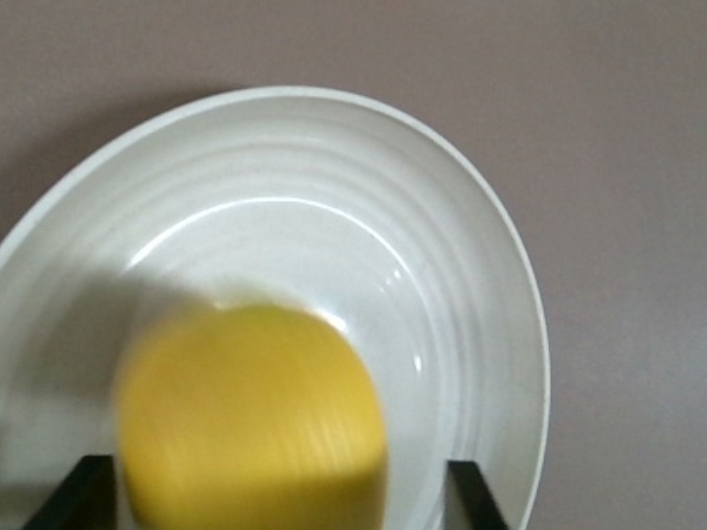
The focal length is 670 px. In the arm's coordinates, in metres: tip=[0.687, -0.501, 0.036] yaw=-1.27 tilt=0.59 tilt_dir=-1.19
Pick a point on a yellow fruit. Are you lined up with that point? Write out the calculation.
Yellow fruit: at (253, 449)
Going straight down, the gripper lands at: (280, 502)
Offset right in the image ≈ -0.021 m
Offset up in the image ≈ 0.025 m
Image right, in the arm's axes = (cos(yaw), sin(yaw)) = (cos(-1.27), sin(-1.27)) = (0.296, -0.955)
Image up, in the arm's axes = (-sin(yaw), cos(yaw)) = (0.955, 0.296)
Move = offset right × image right + offset up × image up = -0.021 × (0.296, -0.955) + 0.025 × (0.955, 0.296) = (0.018, 0.027) m
New position = tip + move = (0.687, -0.501) + (0.018, 0.027) = (0.705, -0.474) m
Length of the move = √(0.018² + 0.027²) = 0.032 m
Lined up (within 0.02 m)? 0.032 ≥ 0.02, so no
